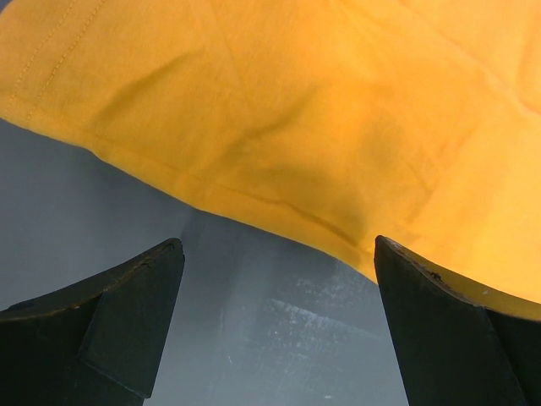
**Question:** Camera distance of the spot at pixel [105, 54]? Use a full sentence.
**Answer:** The distance from the camera to the spot at pixel [105, 54] comes out to 137mm.

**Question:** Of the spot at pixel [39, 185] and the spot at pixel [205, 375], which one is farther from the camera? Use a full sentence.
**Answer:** Depth comparison of the spot at pixel [205, 375] and the spot at pixel [39, 185]: the farther is the spot at pixel [205, 375].

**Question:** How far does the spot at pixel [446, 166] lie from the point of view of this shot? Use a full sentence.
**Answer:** The distance from the camera to the spot at pixel [446, 166] comes out to 173mm.

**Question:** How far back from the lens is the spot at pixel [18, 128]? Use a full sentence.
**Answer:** The distance between the lens and the spot at pixel [18, 128] is 139mm.

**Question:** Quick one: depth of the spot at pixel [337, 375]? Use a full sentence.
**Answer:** Along the camera's viewing axis, the spot at pixel [337, 375] is 183mm out.

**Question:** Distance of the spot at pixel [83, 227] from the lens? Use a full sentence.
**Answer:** In this image, the depth of the spot at pixel [83, 227] is roughly 149mm.

